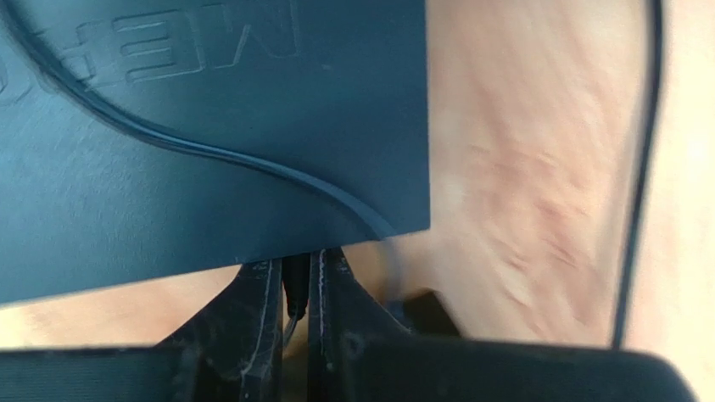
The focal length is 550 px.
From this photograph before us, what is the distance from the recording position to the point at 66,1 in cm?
9.4

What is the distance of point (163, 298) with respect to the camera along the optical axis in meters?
0.149

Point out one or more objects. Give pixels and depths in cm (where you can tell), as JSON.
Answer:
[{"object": "thin black cable", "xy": [140, 126]}, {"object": "switch", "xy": [88, 76], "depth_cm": 9.9}, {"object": "small black plug", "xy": [298, 276]}]

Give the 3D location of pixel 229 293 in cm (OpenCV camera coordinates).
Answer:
(-2.4, 1.7, 10.0)

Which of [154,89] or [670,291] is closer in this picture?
[154,89]

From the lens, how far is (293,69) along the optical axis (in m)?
0.107

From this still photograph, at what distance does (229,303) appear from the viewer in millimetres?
95

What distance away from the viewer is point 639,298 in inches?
7.70

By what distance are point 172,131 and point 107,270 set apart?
1.39 inches

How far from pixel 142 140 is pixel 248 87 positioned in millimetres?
24

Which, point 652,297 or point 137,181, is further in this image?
point 652,297

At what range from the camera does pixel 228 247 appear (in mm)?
119

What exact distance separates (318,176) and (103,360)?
3.41 inches

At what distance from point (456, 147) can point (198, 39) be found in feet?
0.253

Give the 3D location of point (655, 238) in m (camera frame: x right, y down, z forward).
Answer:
(0.093, 0.012, 0.185)

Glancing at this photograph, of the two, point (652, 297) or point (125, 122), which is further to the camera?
point (652, 297)

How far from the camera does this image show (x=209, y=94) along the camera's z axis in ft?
0.347

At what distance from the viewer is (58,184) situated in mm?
106
